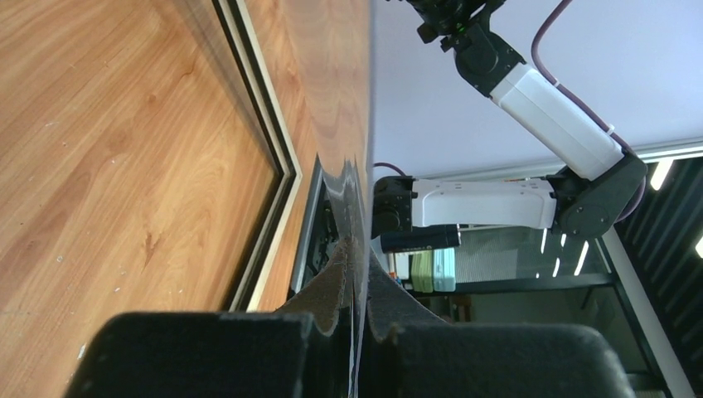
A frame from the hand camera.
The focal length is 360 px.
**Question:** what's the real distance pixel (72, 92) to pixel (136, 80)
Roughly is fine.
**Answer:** Roughly 2 inches.

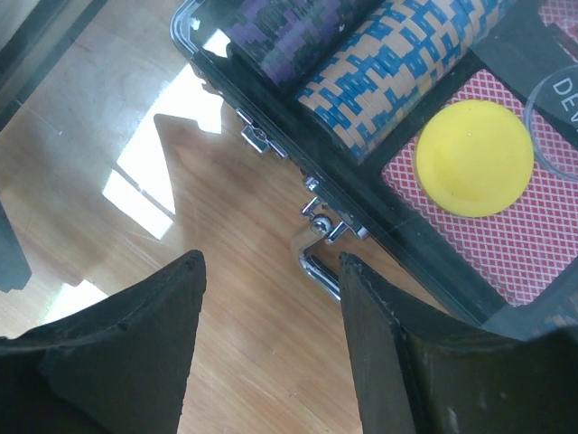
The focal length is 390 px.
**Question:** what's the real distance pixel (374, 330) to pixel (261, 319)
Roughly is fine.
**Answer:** Roughly 4 inches.

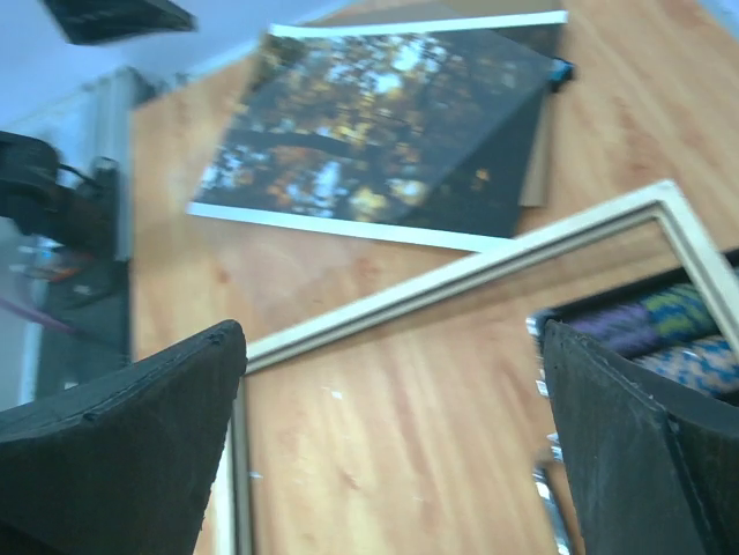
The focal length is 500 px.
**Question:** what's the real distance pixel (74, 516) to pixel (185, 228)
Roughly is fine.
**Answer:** Roughly 22 inches.

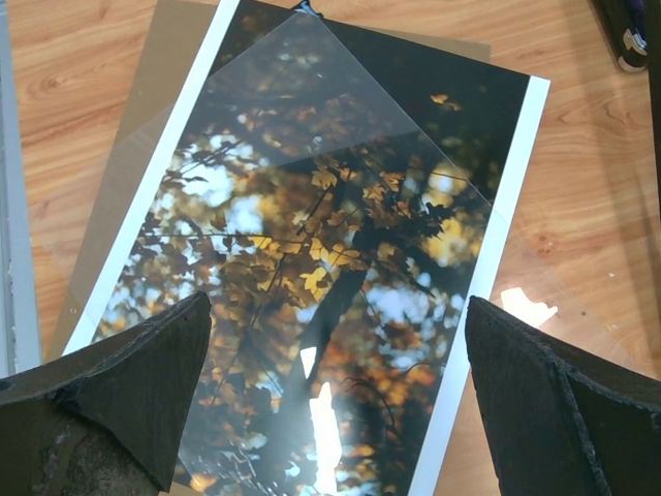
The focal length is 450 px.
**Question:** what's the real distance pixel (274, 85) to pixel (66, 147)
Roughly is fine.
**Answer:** Roughly 8 inches.

